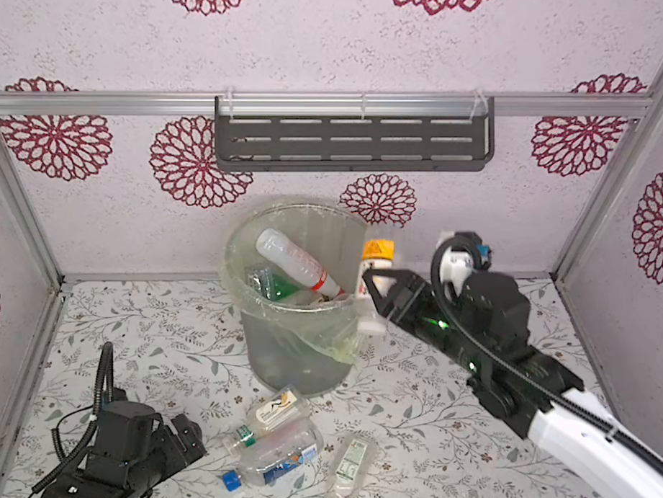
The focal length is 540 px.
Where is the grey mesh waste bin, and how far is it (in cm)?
(289, 364), 103.3 cm
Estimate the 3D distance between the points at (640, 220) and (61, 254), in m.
1.209
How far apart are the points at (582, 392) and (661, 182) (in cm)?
66.2
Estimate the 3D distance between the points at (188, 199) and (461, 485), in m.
0.769
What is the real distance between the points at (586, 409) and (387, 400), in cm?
52.4
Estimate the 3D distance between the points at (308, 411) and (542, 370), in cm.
51.4
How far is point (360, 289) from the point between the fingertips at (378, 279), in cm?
3.8
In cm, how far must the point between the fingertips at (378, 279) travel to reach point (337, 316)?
9.4
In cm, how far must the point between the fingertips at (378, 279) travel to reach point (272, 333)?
23.3
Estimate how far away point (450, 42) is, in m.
0.886
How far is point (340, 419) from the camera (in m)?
1.004
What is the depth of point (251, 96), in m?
0.930
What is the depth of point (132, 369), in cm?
107.6
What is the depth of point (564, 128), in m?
1.011
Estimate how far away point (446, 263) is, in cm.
66.6
